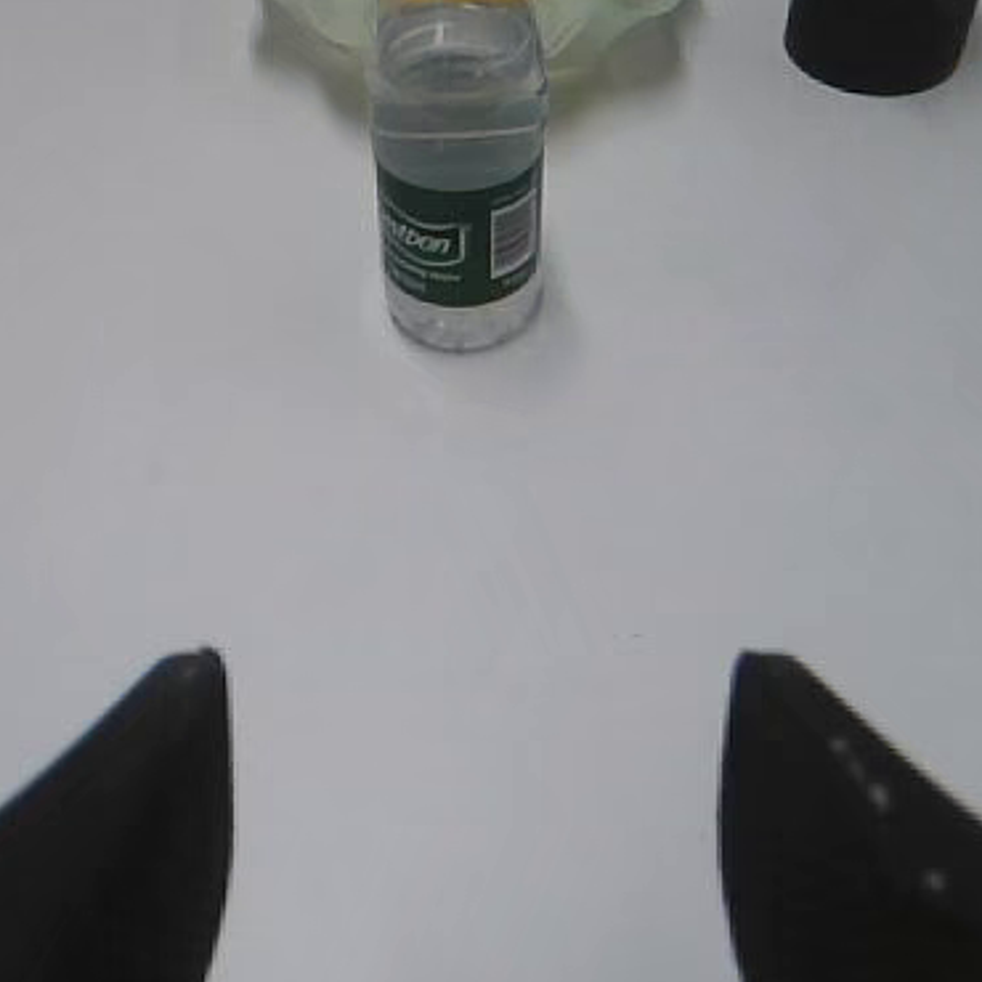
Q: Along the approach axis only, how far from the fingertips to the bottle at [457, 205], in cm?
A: 31.6 cm
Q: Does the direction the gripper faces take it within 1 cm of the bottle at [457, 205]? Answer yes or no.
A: no
